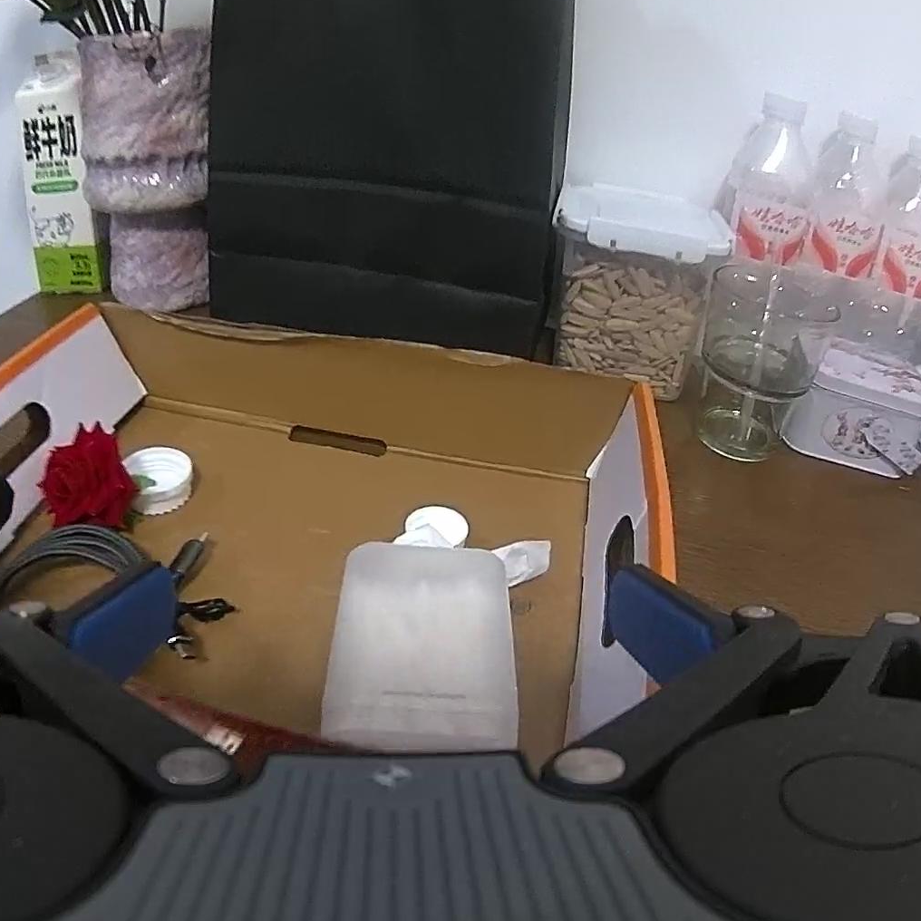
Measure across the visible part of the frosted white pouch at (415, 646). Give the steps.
Real size ≈ 6.3 cm
Edge pixels: (332, 646), (512, 646)
Size in pixels = 512 − 332 = 180 px
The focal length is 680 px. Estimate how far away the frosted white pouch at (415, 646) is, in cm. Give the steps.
Distance from the camera = focal length × real size ÷ size in pixels = 680 × 6.3 ÷ 180 = 23.8 cm
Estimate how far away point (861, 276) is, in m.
0.408
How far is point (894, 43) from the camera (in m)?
0.351
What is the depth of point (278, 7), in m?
0.402
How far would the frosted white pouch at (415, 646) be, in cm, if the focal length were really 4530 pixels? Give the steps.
Distance from the camera = focal length × real size ÷ size in pixels = 4530 × 6.3 ÷ 180 = 158.6 cm
